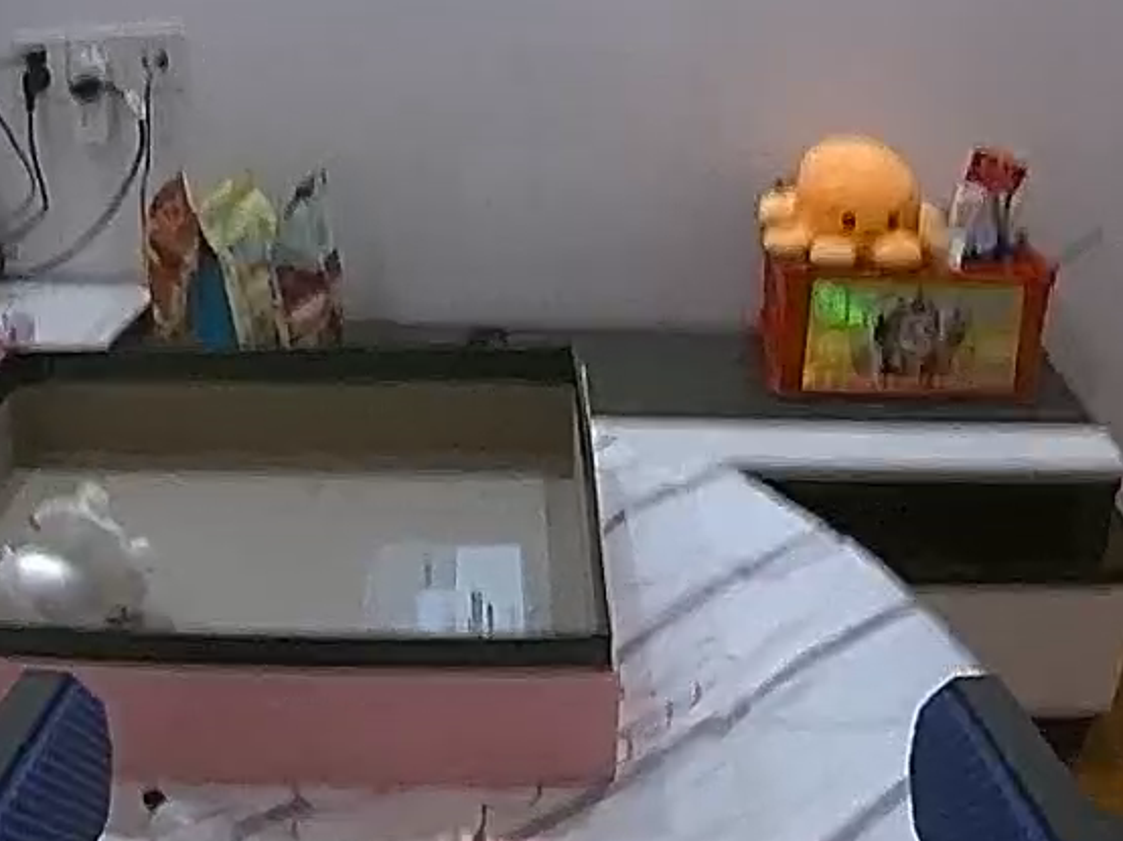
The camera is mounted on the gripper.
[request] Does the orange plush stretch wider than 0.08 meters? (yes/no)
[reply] Yes.
